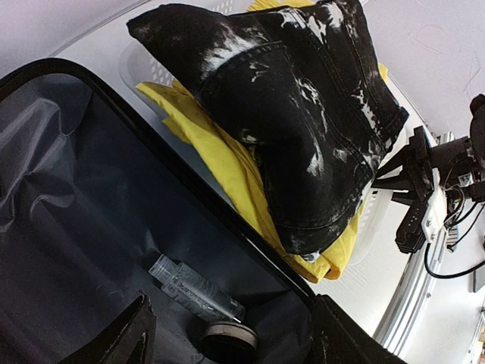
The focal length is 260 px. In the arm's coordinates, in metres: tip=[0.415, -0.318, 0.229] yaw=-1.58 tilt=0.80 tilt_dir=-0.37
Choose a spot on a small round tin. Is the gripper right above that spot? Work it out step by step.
Small round tin: at (228, 339)
Where the gripper would land: (175, 274)
Error right in the picture ~ 0.052 m
Error up in the picture ~ -0.070 m
Picture right, in the arm's axes = (cos(yaw), sin(yaw)) = (cos(-1.58), sin(-1.58)) = (-0.009, -1.000)
Picture up, in the arm's axes = (-sin(yaw), cos(yaw)) = (1.000, -0.009)
Move = error right * picture right + error up * picture up = 0.052 * (-0.009, -1.000) + (-0.070) * (1.000, -0.009) = (-0.070, -0.051) m
Goal = tip + move = (0.415, -0.318) + (-0.070, -0.051) = (0.345, -0.369) m
Distance to move = sqrt((-0.070)**2 + (-0.051)**2) = 0.087 m
Lined up (within 0.02 m)? 0.087 >= 0.02, so no
